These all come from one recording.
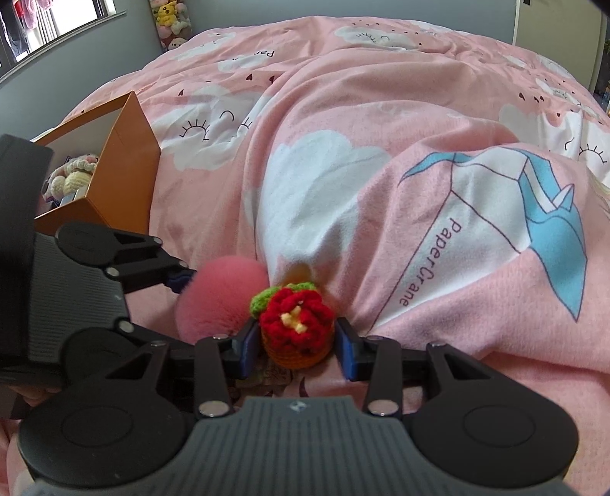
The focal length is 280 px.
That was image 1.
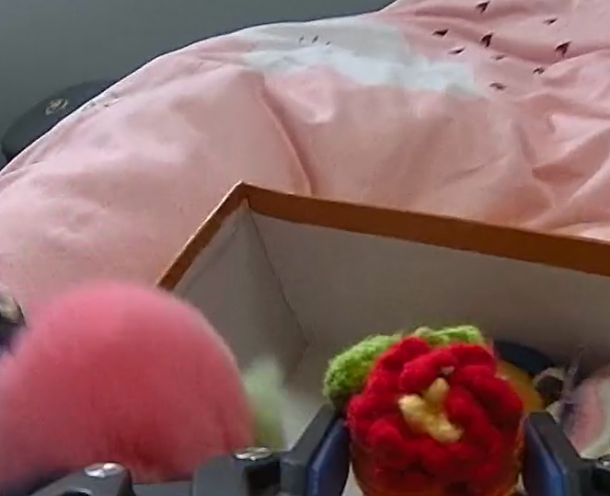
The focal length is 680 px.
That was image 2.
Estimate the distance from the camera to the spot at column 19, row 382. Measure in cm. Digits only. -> 16.4
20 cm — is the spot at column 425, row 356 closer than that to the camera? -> Yes
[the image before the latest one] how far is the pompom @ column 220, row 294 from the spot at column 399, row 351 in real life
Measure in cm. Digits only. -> 12.0
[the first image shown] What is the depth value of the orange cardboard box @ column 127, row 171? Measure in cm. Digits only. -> 26.5
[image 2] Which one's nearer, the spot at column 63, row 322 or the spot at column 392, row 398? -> spot at column 392, row 398
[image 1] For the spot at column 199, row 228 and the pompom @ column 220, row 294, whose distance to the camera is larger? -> spot at column 199, row 228
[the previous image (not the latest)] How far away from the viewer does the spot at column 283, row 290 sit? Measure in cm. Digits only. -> 12.8
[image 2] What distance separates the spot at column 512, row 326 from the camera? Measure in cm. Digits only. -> 27.8
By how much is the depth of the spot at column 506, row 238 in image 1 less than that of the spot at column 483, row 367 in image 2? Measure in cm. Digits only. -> 3.2
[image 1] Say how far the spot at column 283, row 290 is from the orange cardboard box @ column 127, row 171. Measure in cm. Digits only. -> 25.3
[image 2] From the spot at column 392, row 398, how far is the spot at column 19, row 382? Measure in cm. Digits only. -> 9.9
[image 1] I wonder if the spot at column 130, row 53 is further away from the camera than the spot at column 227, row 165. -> Yes
